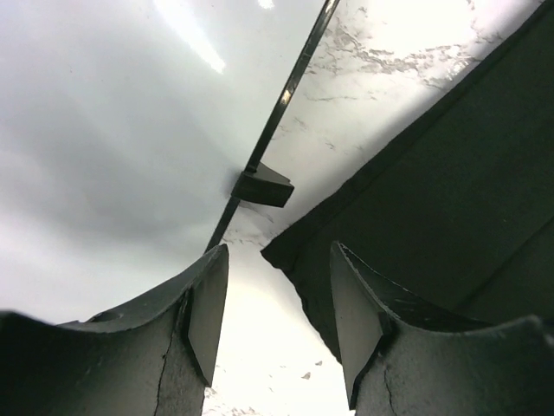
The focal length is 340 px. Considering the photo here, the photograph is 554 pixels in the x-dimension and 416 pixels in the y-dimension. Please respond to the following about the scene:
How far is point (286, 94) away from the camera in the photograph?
14.9cm

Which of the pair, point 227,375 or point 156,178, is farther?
point 227,375

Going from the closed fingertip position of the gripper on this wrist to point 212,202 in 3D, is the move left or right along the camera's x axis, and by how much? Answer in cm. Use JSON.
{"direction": "left", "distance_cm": 3.1}

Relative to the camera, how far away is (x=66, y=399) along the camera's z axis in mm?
43

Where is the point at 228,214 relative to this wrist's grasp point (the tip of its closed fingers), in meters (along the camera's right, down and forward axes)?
(-0.025, -0.016, 0.018)

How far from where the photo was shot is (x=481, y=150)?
0.557 feet

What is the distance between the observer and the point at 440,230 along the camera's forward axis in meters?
0.185

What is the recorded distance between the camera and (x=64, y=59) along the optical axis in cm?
11.0

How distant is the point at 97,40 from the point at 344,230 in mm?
141

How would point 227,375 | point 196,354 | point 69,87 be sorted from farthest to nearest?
point 227,375 > point 69,87 > point 196,354

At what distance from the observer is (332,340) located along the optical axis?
8.06 inches

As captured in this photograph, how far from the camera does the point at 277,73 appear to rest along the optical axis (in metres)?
0.143

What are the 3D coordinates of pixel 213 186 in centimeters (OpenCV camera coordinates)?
(-3.2, -1.0, 15.7)

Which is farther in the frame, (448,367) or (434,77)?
(434,77)

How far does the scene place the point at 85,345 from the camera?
1.74 inches

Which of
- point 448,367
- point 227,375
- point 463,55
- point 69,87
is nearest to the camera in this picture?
point 448,367

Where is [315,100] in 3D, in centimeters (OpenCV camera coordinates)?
(1.7, -5.6, 17.4)

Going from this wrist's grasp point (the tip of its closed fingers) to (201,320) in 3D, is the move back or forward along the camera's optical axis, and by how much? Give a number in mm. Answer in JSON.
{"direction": "back", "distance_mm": 52}

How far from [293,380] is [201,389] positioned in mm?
144

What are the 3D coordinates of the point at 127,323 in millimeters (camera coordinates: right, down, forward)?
(-30, 22, 66)

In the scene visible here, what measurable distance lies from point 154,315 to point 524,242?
0.194 metres

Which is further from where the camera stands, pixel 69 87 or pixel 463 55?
pixel 463 55

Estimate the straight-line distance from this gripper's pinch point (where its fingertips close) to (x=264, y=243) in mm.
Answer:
51

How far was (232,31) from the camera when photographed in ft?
0.419

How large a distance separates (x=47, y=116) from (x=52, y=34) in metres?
0.027

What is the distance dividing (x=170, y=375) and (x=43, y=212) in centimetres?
10.0

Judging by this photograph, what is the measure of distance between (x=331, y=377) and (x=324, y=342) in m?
0.028
